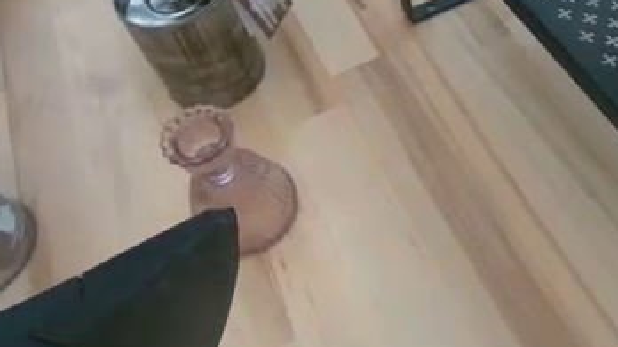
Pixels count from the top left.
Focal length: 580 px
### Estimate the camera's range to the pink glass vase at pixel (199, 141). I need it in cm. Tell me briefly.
Close to 30.7 cm.

